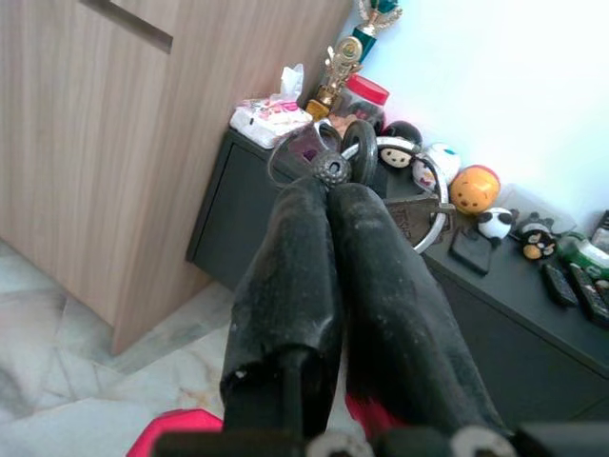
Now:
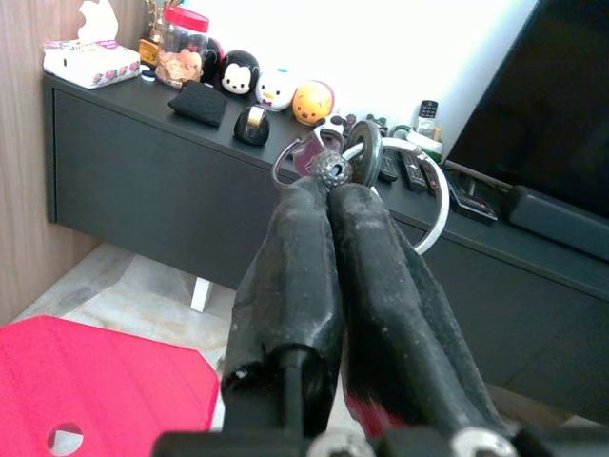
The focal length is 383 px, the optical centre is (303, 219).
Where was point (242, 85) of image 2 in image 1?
[402, 159]
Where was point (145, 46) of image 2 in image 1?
[314, 106]
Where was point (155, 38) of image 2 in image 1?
[325, 100]
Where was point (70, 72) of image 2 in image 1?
[253, 131]
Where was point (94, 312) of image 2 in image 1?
[202, 355]
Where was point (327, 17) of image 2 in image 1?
[511, 104]
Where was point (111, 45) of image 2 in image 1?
[293, 107]
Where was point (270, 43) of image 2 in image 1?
[438, 120]
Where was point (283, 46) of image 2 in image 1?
[451, 125]
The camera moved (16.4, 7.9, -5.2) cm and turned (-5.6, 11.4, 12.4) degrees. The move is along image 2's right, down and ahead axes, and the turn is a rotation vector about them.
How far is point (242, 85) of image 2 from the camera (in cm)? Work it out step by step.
Same point in image 1: (402, 159)
Lens distortion: small
With the camera's turn undone = (402, 159) rotated by (5.6, -11.4, -12.4) degrees = (307, 111)
Disparity in x = 307 - 242 = 65 px
Pixels from centre = 307 - 303 = 4 px
Depth = (focal length · move right - pixels from centre · move ahead) / disparity = (383 · 16.4 - 4 · (-5.2)) / 65 = (6281.2 - (-20.8)) / 65 = 6302 / 65 = 97.0 cm
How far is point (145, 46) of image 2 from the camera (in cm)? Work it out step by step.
Same point in image 1: (314, 106)
Lens distortion: small
With the camera's turn undone = (314, 106) rotated by (5.6, -11.4, -12.4) degrees = (206, 70)
Disparity in x = 206 - 145 = 61 px
Pixels from centre = 206 - 303 = -97 px
Depth = (focal length · move right - pixels from centre · move ahead) / disparity = (383 · 16.4 - (-97) · (-5.2)) / 61 = (6281.2 - 504.4) / 61 = 5776.8 / 61 = 94.7 cm
